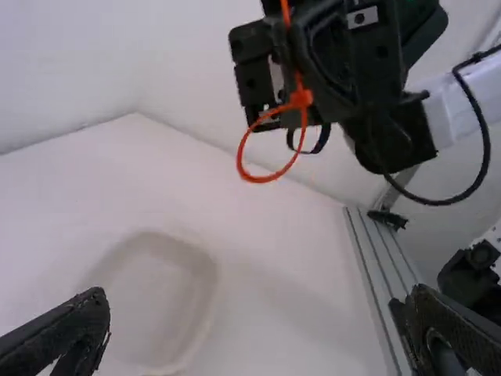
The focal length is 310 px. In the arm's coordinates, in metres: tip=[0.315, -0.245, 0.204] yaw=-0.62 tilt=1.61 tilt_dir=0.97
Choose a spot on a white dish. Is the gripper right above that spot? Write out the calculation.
White dish: at (156, 289)
Going straight down, the gripper lands: below the image
Offset right in the image: about -0.053 m
Offset up in the image: about 0.225 m
Image right, in the arm's axes = (cos(yaw), sin(yaw)) = (cos(-0.62), sin(-0.62)) = (0.814, -0.581)
Image up, in the arm's axes = (-sin(yaw), cos(yaw)) = (0.581, 0.814)
Move = offset right * image right + offset up * image up = -0.053 * (0.814, -0.581) + 0.225 * (0.581, 0.814) = (0.088, 0.214) m
New position = tip + move = (0.315, -0.245) + (0.088, 0.214) = (0.403, -0.031) m
Length of the move = sqrt(0.088^2 + 0.214^2) = 0.231 m
Lined up (within 0.02 m)? 0.231 >= 0.02, so no
